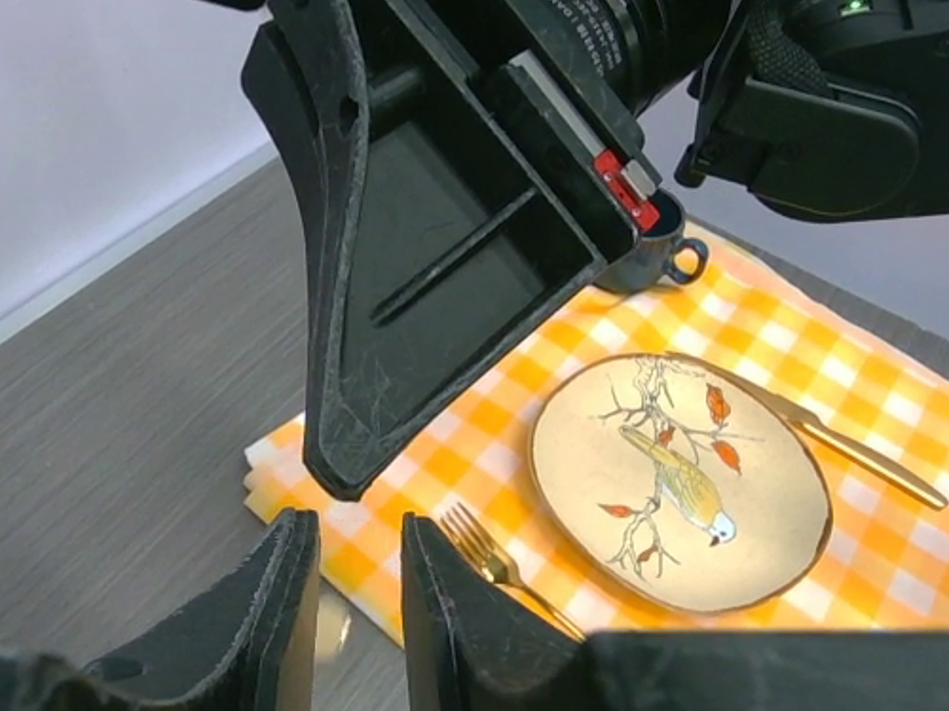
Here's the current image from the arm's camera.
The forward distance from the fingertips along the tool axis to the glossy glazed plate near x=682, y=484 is 21.5 centimeters.
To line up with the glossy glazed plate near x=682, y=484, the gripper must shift right.
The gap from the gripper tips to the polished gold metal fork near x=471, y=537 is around 34.2 centimeters.
